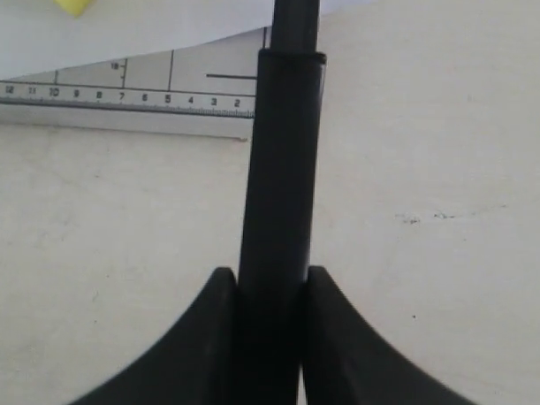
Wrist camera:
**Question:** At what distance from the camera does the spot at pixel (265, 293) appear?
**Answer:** 0.103 metres.

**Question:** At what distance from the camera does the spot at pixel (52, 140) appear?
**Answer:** 0.228 metres.

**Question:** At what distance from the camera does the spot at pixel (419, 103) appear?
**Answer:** 0.218 metres.

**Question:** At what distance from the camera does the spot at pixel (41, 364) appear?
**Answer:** 0.222 metres.

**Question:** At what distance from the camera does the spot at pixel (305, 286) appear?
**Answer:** 0.106 metres.

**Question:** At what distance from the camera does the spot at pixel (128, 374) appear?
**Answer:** 0.071 metres.

